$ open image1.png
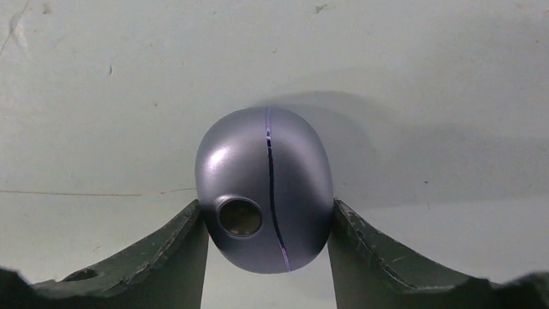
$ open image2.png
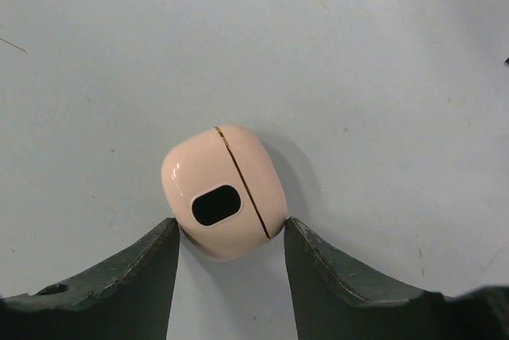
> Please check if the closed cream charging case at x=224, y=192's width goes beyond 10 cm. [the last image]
no
